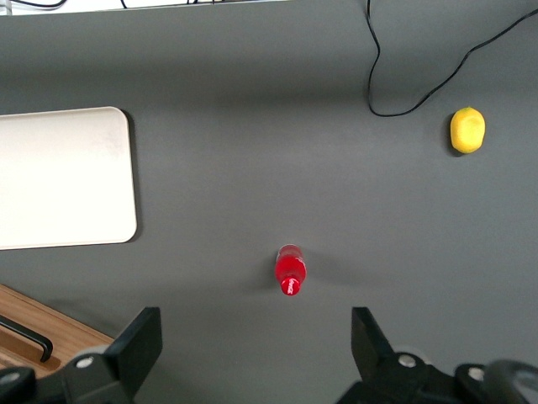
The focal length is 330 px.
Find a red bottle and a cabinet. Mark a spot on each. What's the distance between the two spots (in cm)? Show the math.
Red bottle: pixel (291, 270), depth ~ 48.7 cm
Cabinet: pixel (50, 333), depth ~ 58.9 cm
Gap in the image plane ~ 45.9 cm
Depth gap = 58.9 - 48.7 = 10.2 cm
Total distance = sqrt(gap in the image plane**2 + depth gap**2) = sqrt(45.9**2 + 10.2**2) = 47.0 cm
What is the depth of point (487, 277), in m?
0.628
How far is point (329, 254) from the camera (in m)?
0.637
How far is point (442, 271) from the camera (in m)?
0.631
